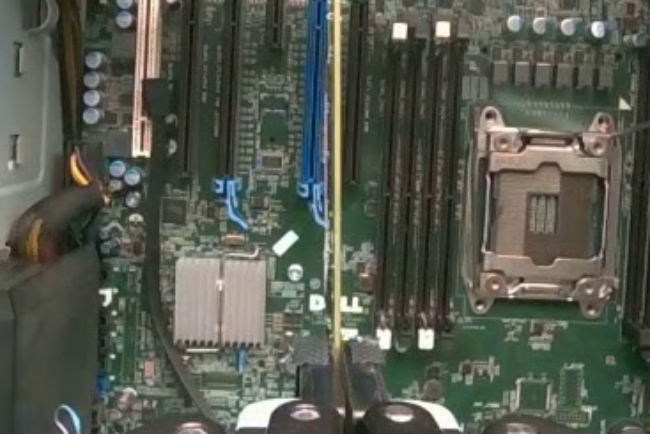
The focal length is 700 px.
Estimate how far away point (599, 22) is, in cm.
33.7
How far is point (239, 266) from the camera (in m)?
0.34
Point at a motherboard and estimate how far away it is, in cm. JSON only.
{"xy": [528, 245], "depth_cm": 34.4}
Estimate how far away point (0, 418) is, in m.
0.23
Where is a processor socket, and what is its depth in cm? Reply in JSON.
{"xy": [541, 201], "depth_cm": 34.5}
